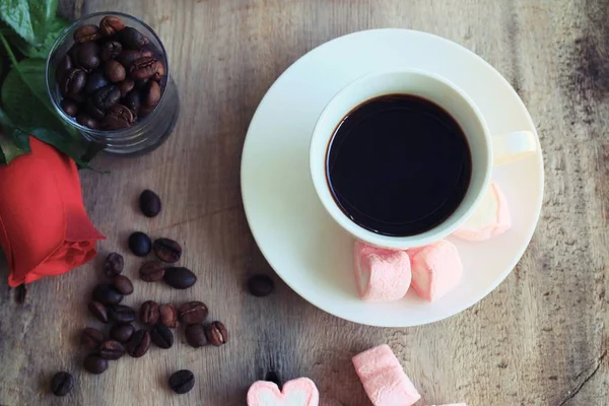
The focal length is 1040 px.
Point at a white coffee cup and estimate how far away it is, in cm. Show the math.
Pixel: (442, 97)
Opposite edges: (312, 146), (535, 146)
Size in pixels = 535 - 312 = 223 px
Actual size: about 9.7 cm
Depth = focal length * actual size / size in pixels = 1040 * 9.7 / 223 = 45.2 cm
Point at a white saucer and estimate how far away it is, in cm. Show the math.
Pixel: (307, 216)
Opposite edges: (242, 192), (540, 155)
Size in pixels = sqrt((540 - 242)^2 + (192 - 155)^2) = 300 px
Actual size: about 14.0 cm
Depth = focal length * actual size / size in pixels = 1040 * 14.0 / 300 = 48.5 cm
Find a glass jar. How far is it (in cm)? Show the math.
Pixel: (142, 126)
Opposite edges: (67, 27), (159, 144)
Size in pixels = sqrt((159 - 67)^2 + (144 - 27)^2) = 149 px
Actual size: about 7.3 cm
Depth = focal length * actual size / size in pixels = 1040 * 7.3 / 149 = 51.0 cm
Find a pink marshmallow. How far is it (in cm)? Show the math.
Pixel: (487, 217)
Opposite edges: (468, 240), (504, 195)
Size in pixels = sqrt((504 - 468)^2 + (240 - 195)^2) = 58 px
Actual size: about 2.6 cm
Depth = focal length * actual size / size in pixels = 1040 * 2.6 / 58 = 46.6 cm
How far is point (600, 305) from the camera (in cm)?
51.8
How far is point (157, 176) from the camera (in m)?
0.53
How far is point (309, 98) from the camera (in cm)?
48.8
